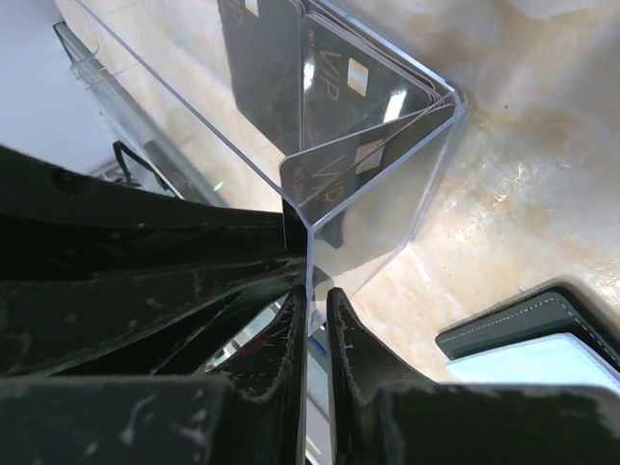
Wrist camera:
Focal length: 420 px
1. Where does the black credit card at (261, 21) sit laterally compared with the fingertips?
2.4 centimeters left
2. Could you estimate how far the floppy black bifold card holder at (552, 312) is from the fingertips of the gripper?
~7.9 centimeters
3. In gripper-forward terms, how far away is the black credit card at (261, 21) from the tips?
~9.1 centimeters
